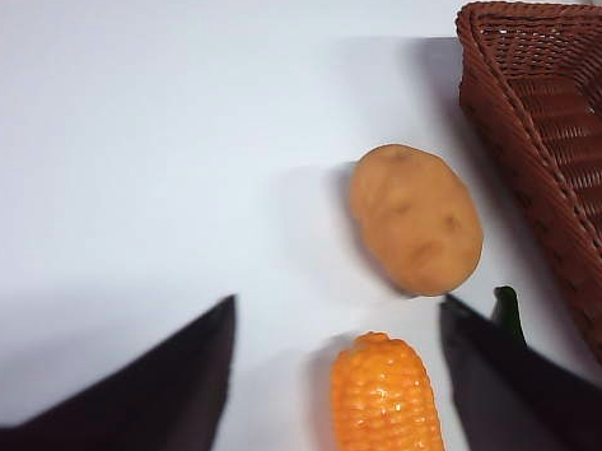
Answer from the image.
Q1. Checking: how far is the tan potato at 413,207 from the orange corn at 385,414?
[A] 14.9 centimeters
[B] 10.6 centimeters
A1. B

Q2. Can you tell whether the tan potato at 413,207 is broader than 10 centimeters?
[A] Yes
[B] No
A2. B

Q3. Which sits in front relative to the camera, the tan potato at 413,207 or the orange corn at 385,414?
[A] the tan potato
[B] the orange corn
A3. B

